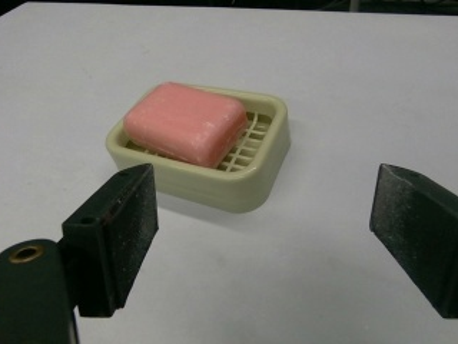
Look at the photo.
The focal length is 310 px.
(1) Estimate the camera-relative 3D coordinates of the pink soap bar. Units: mm. Axes: x right, y down, z forward.
Solution: (-35, -32, 204)
